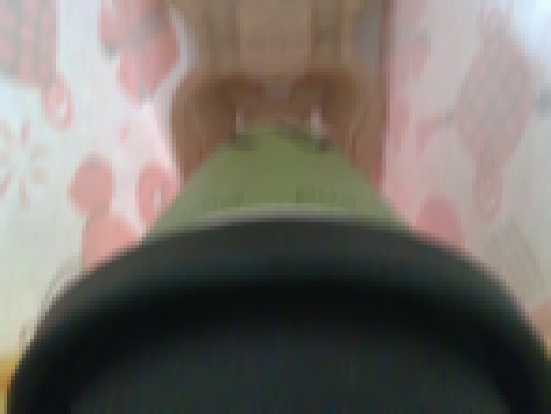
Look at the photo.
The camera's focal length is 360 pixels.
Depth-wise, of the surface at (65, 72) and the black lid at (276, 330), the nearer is the black lid at (276, 330).
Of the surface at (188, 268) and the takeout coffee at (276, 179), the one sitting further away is the takeout coffee at (276, 179).
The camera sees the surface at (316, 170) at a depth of 0.08 meters.
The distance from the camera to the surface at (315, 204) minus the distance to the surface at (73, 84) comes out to -0.15 meters.
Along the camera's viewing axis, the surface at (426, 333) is 0.05 meters out.
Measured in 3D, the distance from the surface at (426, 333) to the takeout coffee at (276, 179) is 0.04 meters.
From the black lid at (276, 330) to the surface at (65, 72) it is 0.22 meters.
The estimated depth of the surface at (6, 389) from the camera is 0.07 meters.
